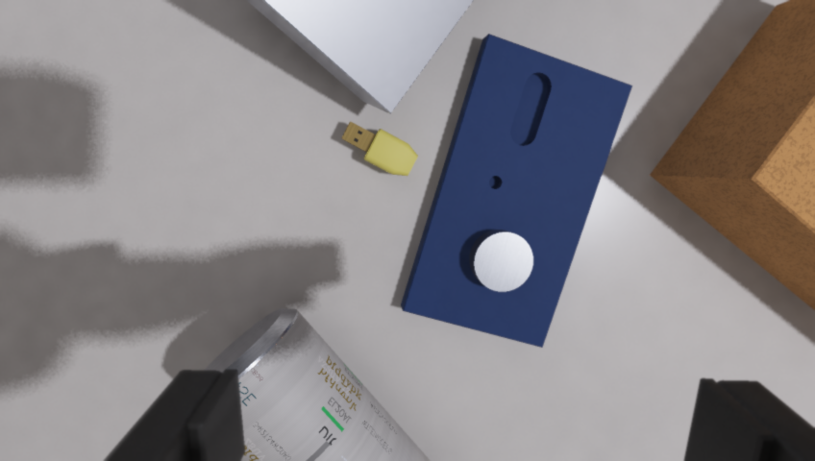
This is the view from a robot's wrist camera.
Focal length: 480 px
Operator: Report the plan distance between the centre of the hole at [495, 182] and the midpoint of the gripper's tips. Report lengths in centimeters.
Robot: 6 centimeters.
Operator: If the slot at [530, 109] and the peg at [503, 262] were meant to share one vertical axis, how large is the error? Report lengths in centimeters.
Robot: 7 centimeters.
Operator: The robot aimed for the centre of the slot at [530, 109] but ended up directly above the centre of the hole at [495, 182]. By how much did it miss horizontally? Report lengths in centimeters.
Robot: 3 centimeters.
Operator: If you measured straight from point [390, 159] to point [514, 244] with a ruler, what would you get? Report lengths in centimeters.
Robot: 6 centimeters.
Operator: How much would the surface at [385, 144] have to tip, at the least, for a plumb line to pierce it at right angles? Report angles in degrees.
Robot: 0 degrees.
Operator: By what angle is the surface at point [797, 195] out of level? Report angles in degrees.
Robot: 0 degrees.
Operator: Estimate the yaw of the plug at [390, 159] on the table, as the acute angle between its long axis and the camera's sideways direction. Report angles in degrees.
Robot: 28 degrees.
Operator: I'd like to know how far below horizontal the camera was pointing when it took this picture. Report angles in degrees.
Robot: 80 degrees.
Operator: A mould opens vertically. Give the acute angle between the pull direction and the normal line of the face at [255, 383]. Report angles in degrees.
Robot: 17 degrees.
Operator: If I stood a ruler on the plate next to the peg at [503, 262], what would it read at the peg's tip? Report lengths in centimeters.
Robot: 1 centimeter.
